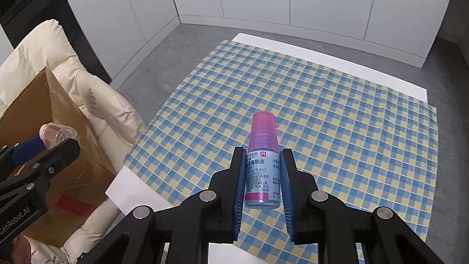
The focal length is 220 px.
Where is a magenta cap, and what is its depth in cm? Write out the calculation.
Pixel: (263, 122)
Endpoints: (251, 131), (276, 132)
Span in the image = √((276 − 251)² + (132 − 131)²) = 25 px
Actual span ≈ 1.5 cm
Depth = focal length × actual span ÷ span in the image = 220 × 1.5 ÷ 25 = 13.2 cm
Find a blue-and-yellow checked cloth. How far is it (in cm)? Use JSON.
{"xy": [367, 141], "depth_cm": 35.4}
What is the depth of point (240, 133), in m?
0.393
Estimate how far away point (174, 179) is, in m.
0.343
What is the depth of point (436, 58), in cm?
112.5
